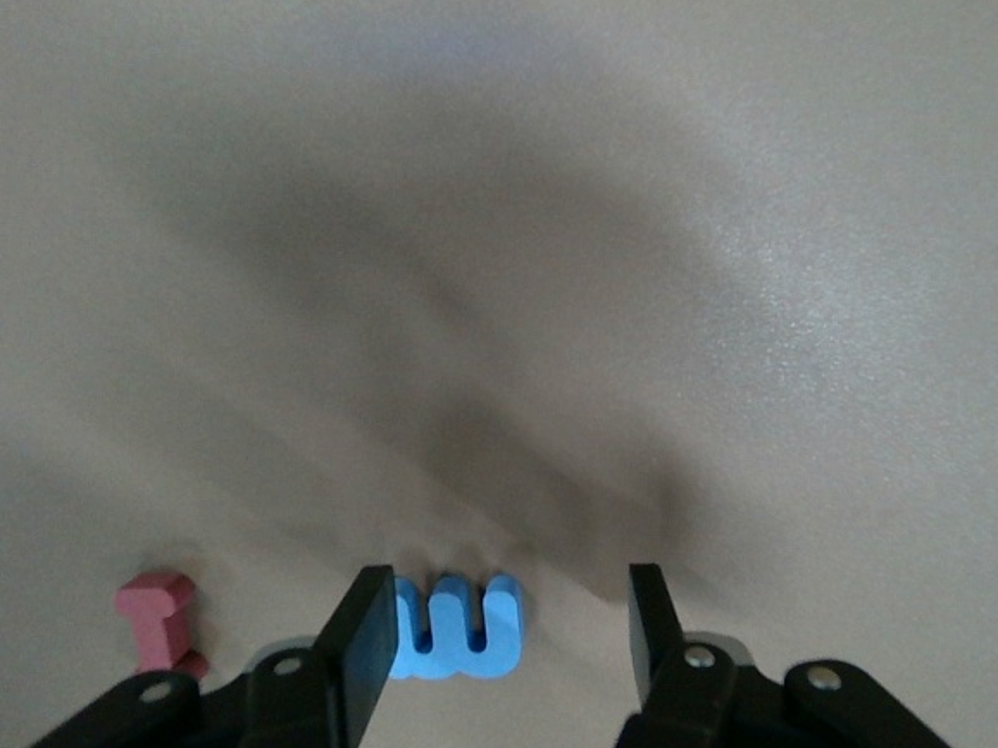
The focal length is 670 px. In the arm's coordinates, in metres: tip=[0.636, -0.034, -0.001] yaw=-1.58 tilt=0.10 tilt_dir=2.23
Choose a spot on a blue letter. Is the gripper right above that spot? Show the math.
Blue letter: at (455, 628)
Spot straight below the gripper: (512, 593)
Gap right in the image ≈ -0.013 m
Gap up in the image ≈ -0.008 m
Image right, in the arm's axes = (cos(yaw), sin(yaw)) = (cos(-1.58), sin(-1.58)) = (-0.009, -1.000)
Image up, in the arm's axes = (-sin(yaw), cos(yaw)) = (1.000, -0.009)
Move = gap right × image right + gap up × image up = -0.013 × (-0.009, -1.000) + (-0.008) × (1.000, -0.009) = (-0.008, 0.013) m
Target = tip + move = (0.636, -0.034) + (-0.008, 0.013) = (0.628, -0.021) m
Length of the move = √((-0.008)² + 0.013²) = 0.015 m
Lined up (within 0.02 m)? 0.015 < 0.02, so yes
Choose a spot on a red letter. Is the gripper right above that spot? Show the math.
Red letter: at (159, 616)
Spot straight below the gripper: (512, 593)
Gap right in the image ≈ -0.090 m
Gap up in the image ≈ -0.008 m
Image right, in the arm's axes = (cos(yaw), sin(yaw)) = (cos(-1.58), sin(-1.58)) = (-0.009, -1.000)
Image up, in the arm's axes = (-sin(yaw), cos(yaw)) = (1.000, -0.009)
Move = gap right × image right + gap up × image up = -0.090 × (-0.009, -1.000) + (-0.008) × (1.000, -0.009) = (-0.007, 0.090) m
Target = tip + move = (0.636, -0.034) + (-0.007, 0.090) = (0.629, 0.056) m
Length of the move = √((-0.007)² + 0.090²) = 0.090 m
Lined up (within 0.02 m)? 0.090 ≥ 0.02, so no
